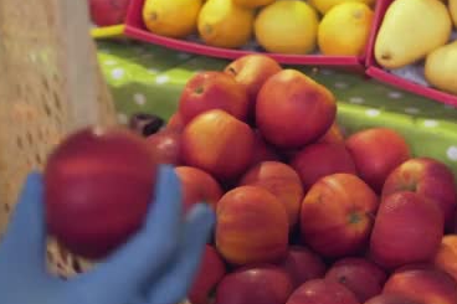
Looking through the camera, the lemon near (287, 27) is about 140.1cm away.
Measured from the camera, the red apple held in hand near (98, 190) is 74.1cm away.
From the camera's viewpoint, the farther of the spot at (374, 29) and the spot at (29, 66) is the spot at (374, 29).
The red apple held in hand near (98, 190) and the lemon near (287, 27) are 69.2cm apart.
